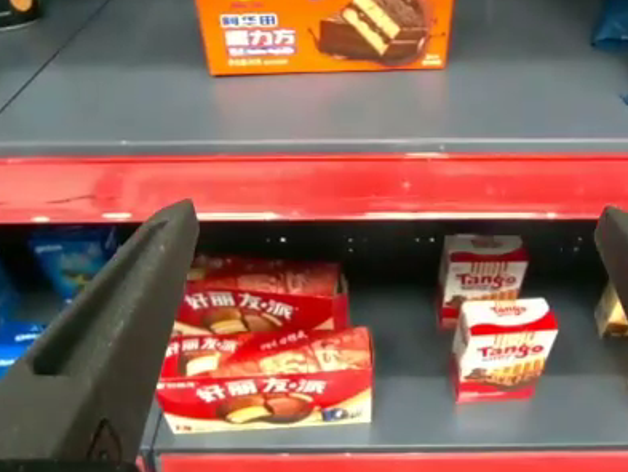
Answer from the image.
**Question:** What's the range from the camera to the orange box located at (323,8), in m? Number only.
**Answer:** 0.349

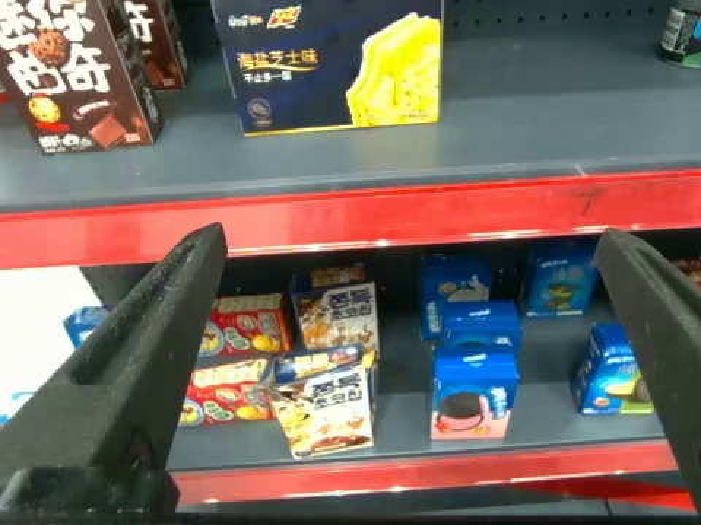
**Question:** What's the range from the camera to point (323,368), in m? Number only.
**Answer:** 0.528

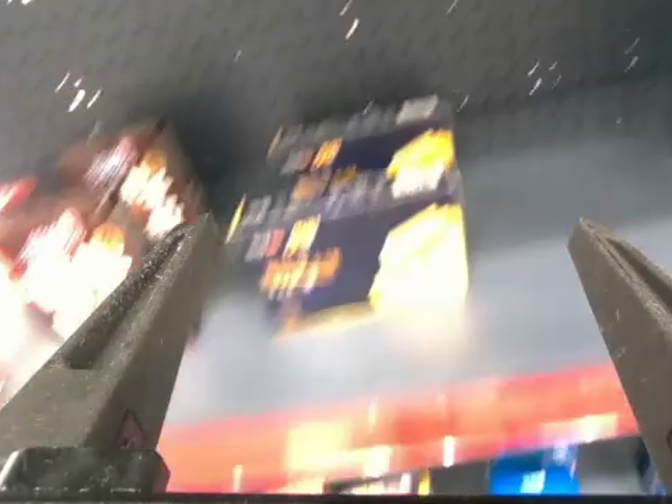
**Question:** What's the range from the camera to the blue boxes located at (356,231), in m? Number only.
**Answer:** 0.319

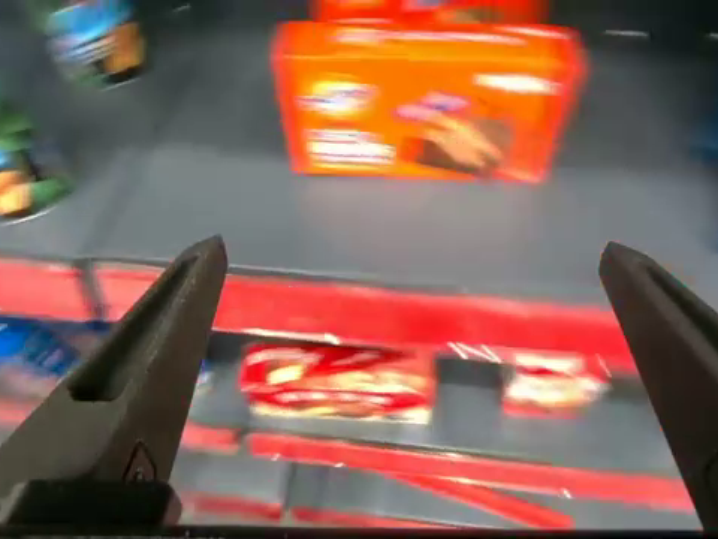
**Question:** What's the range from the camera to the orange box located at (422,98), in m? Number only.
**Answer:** 0.307

